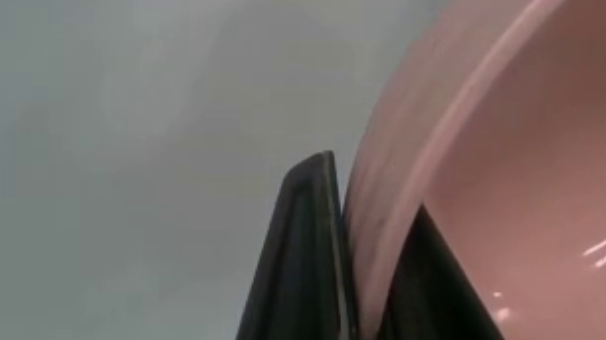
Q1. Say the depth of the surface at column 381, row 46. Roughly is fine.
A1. 0.22 m.

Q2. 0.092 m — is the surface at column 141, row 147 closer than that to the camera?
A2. no

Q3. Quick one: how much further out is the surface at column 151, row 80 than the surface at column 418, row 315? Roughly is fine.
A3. Estimated 0.07 m.

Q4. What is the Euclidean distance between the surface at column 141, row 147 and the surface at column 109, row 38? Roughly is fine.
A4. Estimated: 0.03 m.

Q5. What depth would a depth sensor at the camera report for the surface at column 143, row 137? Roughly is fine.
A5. The depth is 0.16 m.

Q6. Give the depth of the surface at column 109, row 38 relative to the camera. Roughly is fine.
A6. Its depth is about 0.14 m.

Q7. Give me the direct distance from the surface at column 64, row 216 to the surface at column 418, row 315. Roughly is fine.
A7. 0.10 m

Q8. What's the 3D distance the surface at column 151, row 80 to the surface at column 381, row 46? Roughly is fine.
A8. Best guess: 0.09 m.

